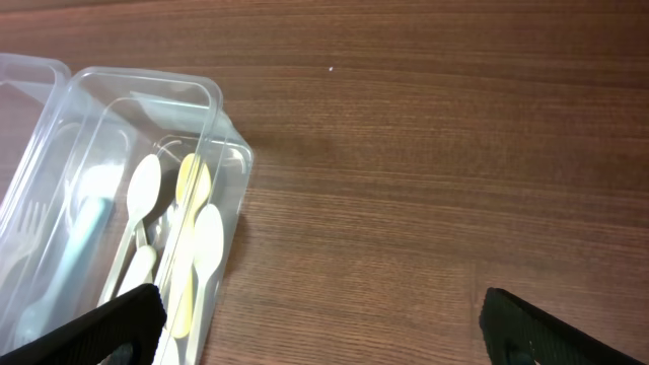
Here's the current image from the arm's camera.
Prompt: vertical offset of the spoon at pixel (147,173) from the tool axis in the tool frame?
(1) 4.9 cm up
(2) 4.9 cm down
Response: 2

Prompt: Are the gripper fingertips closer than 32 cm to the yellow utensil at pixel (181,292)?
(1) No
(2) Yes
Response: 2

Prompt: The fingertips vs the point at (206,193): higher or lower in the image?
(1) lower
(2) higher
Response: 1

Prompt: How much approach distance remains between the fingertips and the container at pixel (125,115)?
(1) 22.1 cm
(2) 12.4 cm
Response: 1

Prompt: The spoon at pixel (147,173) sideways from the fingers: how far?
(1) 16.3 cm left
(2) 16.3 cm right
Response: 1

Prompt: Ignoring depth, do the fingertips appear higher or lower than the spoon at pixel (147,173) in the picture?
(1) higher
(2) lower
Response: 2

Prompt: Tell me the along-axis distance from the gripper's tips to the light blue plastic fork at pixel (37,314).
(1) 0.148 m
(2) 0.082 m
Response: 1

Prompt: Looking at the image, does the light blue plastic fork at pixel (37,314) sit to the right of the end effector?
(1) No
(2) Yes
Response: 1

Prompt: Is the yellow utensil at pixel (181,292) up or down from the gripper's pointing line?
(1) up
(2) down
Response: 2

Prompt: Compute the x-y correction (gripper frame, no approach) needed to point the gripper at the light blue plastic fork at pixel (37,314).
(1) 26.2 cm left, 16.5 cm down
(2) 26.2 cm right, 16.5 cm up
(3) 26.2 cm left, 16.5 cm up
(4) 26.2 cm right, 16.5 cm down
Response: 1

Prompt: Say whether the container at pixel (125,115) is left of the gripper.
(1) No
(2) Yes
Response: 2

